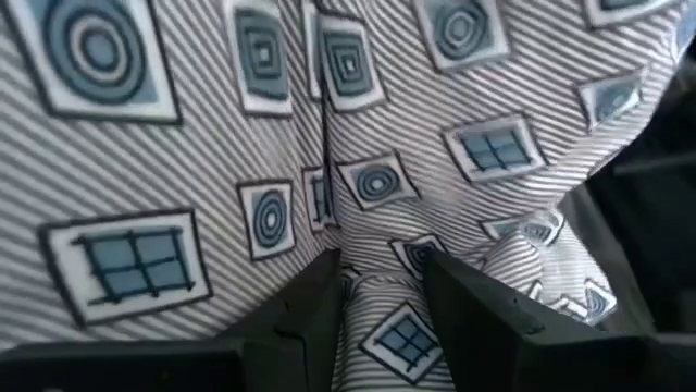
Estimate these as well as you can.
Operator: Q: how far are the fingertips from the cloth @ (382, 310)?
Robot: 1.9 centimeters from the fingertips.
